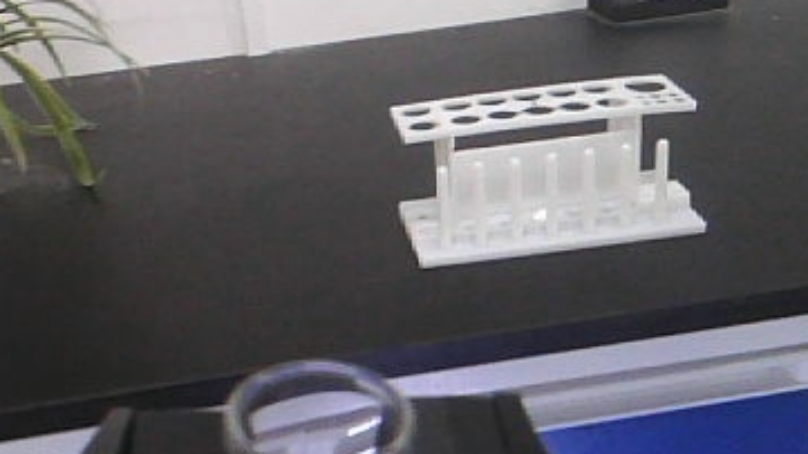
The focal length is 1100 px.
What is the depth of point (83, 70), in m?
1.349
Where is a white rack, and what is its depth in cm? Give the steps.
Pixel: (560, 193)
Opposite edges: (538, 88), (558, 250)
Apparent size = √((558 − 538)² + (250 − 88)²) = 163 px
Physical size ≈ 12.8 cm
Depth = focal length × physical size ÷ apparent size = 1100 × 12.8 ÷ 163 = 86.4 cm
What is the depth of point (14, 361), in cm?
74.5
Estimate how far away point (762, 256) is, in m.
0.780
